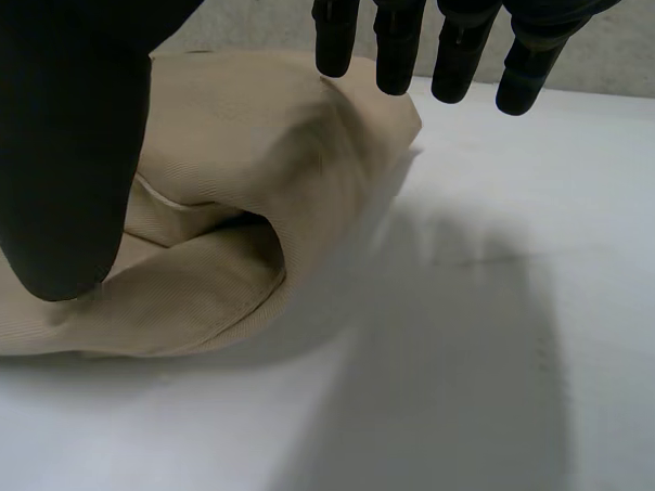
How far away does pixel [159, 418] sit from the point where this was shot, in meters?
Looks like 0.114 m.

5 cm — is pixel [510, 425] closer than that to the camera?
No

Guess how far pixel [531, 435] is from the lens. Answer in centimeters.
Somewhere near 11.2 cm.

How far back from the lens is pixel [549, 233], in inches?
8.2 in from the camera.

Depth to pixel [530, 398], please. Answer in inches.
I'd say 4.8 in.

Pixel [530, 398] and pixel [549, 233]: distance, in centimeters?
About 11.0 cm.

